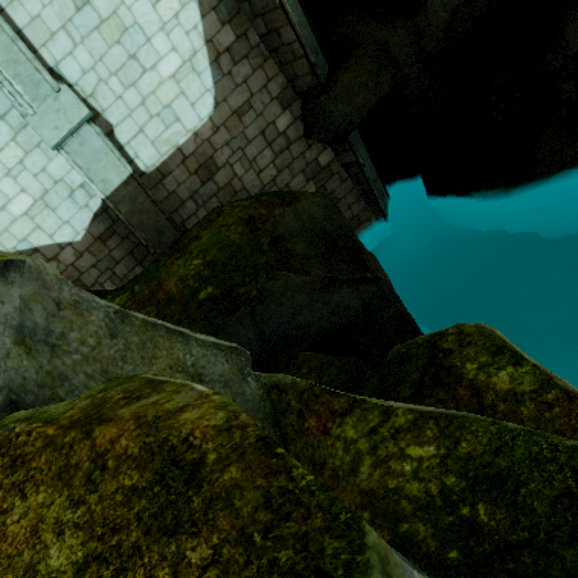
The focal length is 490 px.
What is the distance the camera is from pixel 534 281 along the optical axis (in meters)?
13.2

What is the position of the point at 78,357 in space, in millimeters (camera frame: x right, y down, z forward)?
(-1187, 389, 2561)

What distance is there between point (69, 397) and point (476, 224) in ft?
40.8

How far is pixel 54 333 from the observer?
256cm

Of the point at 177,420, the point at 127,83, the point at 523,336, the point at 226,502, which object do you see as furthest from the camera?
the point at 523,336

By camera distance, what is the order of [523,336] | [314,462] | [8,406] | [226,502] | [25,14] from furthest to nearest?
[523,336] → [25,14] → [314,462] → [8,406] → [226,502]

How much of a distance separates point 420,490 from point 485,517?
0.32m

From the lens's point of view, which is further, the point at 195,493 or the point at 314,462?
the point at 314,462

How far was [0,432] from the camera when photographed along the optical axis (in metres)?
1.71

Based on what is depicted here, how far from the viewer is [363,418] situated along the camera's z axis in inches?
118

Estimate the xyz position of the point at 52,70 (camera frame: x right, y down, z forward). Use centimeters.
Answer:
(-386, -348, 785)

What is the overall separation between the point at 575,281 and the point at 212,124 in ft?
30.2

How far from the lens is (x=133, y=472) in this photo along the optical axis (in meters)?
1.34

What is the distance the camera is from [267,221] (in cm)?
844

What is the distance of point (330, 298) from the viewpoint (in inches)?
326

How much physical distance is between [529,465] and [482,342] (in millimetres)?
2937

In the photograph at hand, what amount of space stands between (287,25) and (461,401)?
7.62 meters

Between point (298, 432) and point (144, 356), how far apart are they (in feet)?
3.75

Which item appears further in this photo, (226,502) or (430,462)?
(430,462)

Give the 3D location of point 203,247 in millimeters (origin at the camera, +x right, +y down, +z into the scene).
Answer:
(-1511, -660, 8356)

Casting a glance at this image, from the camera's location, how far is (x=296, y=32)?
31.6ft

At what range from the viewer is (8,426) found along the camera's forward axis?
5.69 ft

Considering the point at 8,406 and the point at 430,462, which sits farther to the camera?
the point at 430,462
